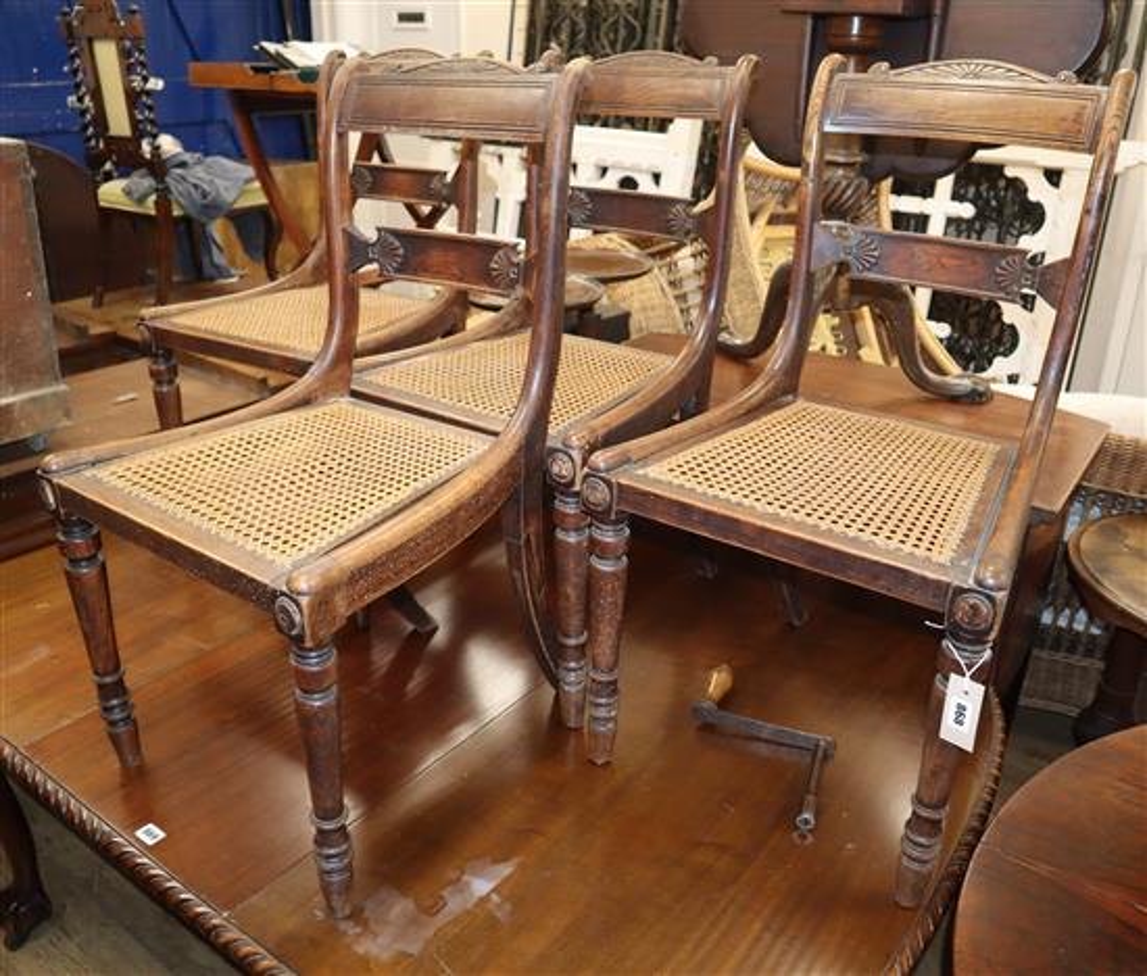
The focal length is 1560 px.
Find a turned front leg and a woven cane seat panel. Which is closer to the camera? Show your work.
Turned front leg: pixel (324, 766), depth ≈ 147.3 cm
Woven cane seat panel: pixel (293, 476), depth ≈ 164.7 cm
Depths: 147.3 < 164.7
Closer to the camera: turned front leg
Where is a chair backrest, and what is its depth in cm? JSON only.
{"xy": [451, 251], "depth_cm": 176.9}
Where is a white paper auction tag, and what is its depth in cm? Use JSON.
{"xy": [962, 712], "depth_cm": 144.9}
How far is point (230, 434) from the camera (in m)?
1.74
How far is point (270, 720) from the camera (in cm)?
185.3
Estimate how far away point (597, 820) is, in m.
1.70
